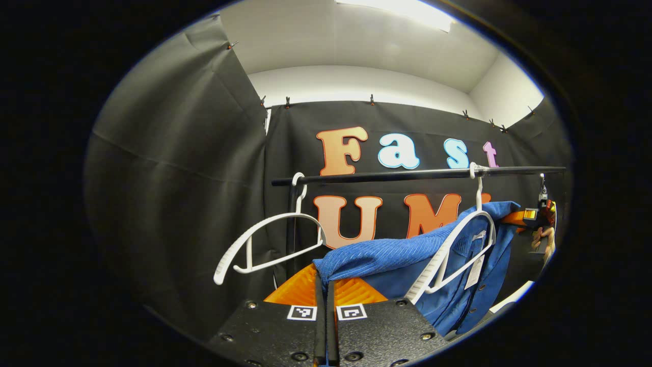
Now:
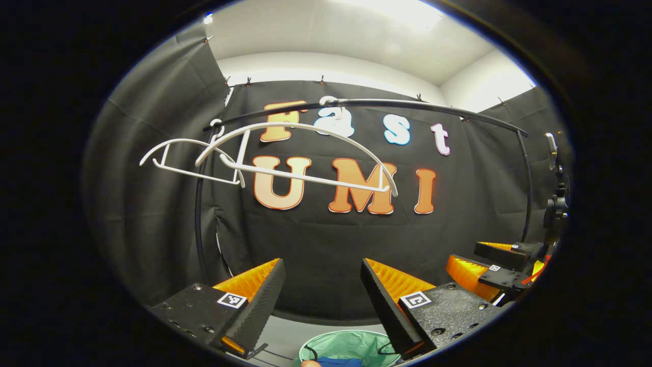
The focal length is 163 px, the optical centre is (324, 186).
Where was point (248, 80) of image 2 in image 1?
[287, 101]
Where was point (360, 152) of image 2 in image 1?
[428, 185]
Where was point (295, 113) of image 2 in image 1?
[354, 142]
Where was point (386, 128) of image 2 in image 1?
[448, 155]
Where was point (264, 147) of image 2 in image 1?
[326, 184]
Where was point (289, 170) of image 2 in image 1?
[358, 211]
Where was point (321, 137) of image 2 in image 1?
[388, 171]
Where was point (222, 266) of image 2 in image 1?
hidden
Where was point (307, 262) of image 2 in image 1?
hidden
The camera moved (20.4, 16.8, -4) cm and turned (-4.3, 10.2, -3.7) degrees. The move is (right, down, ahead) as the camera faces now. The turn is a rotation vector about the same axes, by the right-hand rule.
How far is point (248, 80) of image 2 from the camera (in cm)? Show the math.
In image 1: (287, 101)
Lens distortion: too large to triangulate
Depth ≈ 92.7 cm
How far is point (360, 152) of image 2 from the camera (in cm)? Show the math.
In image 1: (428, 185)
Lens distortion: too large to triangulate
Depth ≈ 80.3 cm
